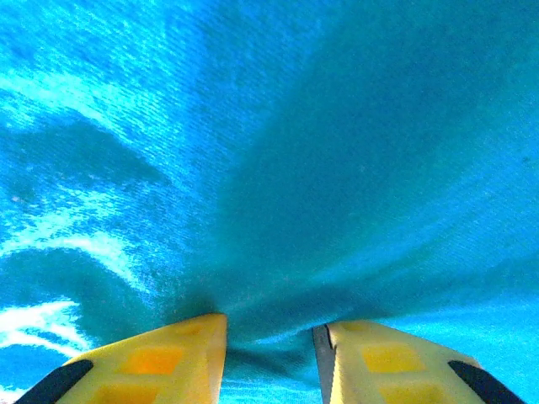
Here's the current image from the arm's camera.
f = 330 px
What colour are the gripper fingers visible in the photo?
The gripper fingers are mainly yellow.
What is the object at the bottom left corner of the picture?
A gripper finger
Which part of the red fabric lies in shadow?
The fabric is blue, not red.
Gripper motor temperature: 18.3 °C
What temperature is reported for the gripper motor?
The gripper motor temperature is reported as 18.3 °C.
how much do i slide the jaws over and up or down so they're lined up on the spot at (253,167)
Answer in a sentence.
Adjust 0.3 centimeters to the left and 5.3 centimeters up.
